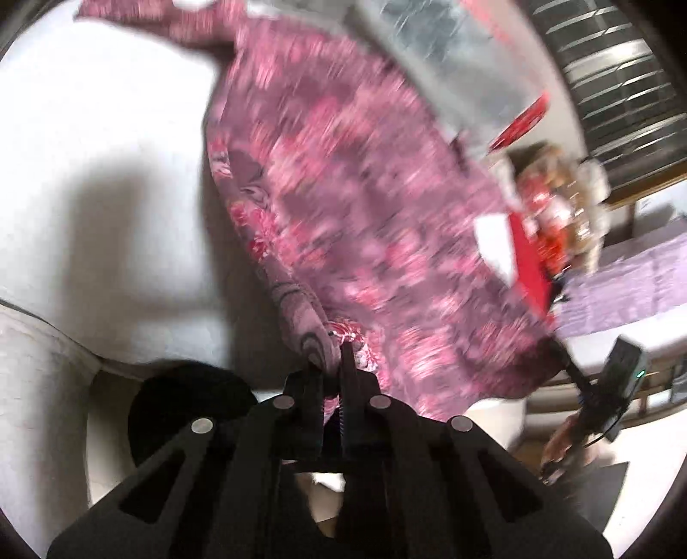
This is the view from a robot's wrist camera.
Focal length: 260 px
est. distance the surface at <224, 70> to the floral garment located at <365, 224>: 0.221 m
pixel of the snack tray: can't see any snack tray
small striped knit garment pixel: small striped knit garment not found
